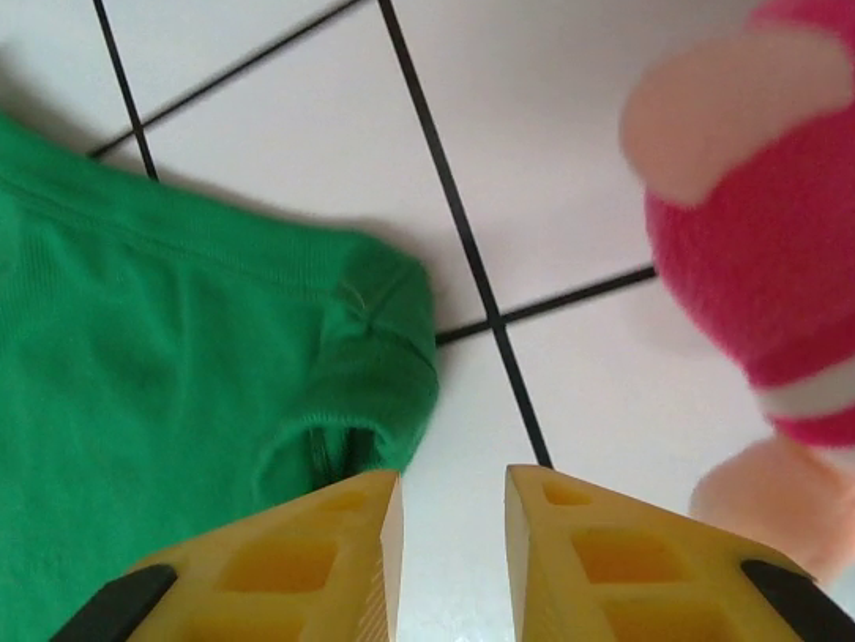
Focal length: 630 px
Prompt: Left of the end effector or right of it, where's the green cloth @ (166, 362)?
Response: Left.

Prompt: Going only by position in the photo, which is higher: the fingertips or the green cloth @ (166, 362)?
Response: The green cloth @ (166, 362).

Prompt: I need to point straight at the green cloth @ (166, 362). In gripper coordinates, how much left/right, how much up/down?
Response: Left 10 centimeters and down 5 centimeters.

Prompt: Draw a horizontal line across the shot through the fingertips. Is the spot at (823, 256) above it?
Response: Yes.

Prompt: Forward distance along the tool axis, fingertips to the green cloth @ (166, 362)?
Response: 11 centimeters.

